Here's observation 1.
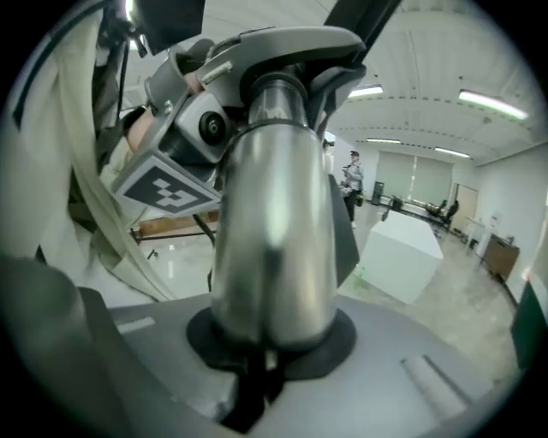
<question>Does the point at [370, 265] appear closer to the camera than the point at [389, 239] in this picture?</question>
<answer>nope</answer>
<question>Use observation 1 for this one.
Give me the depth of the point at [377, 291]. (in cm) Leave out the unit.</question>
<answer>100.9</answer>
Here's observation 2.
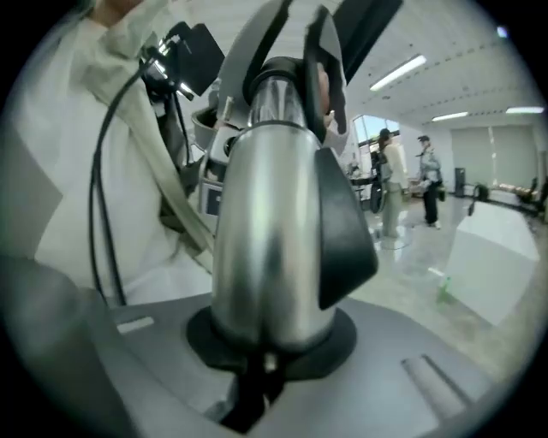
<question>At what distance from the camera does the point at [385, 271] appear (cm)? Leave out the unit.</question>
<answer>103.4</answer>
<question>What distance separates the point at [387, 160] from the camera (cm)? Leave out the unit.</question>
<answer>122.4</answer>
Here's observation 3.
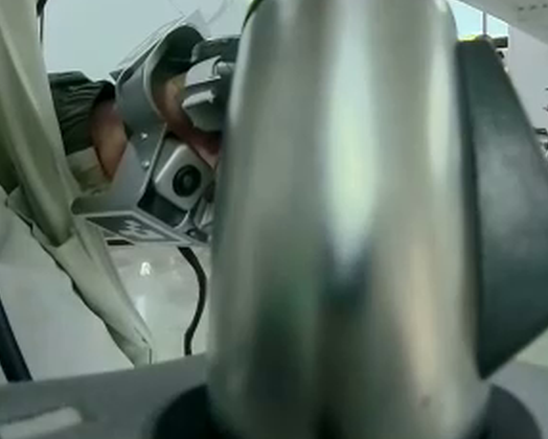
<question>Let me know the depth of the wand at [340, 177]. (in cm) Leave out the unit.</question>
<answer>5.8</answer>
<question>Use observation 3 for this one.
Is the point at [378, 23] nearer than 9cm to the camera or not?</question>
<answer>yep</answer>
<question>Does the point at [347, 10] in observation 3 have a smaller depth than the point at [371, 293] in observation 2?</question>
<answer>yep</answer>
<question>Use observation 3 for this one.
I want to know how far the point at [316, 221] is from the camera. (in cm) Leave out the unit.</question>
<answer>6.1</answer>
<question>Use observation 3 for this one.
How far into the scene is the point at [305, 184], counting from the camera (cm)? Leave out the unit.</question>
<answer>6.1</answer>
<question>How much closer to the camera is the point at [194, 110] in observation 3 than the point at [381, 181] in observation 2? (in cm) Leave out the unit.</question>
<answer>117.4</answer>
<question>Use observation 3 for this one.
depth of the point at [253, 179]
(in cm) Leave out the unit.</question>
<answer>6.7</answer>
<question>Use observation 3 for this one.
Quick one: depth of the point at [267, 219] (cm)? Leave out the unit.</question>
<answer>6.5</answer>
